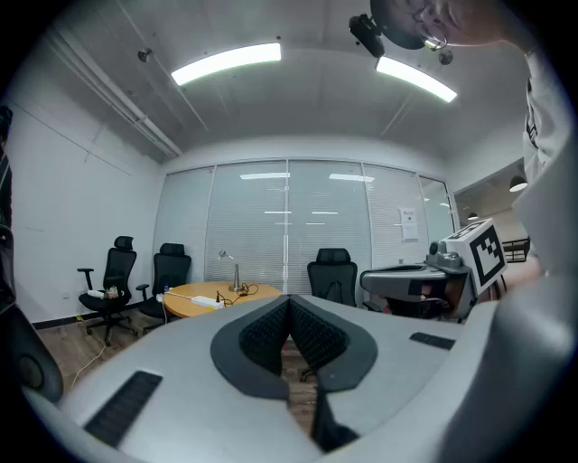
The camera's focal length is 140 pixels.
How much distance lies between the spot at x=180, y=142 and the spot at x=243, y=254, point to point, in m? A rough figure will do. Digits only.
2.59
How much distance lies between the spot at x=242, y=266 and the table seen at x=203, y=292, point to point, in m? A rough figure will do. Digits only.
0.64
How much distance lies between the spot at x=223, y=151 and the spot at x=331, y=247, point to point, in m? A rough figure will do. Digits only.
2.17
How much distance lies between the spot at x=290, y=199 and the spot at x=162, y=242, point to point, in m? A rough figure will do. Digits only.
2.14
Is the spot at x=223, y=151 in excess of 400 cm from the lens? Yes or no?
no
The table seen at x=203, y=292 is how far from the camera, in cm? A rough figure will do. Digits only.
100
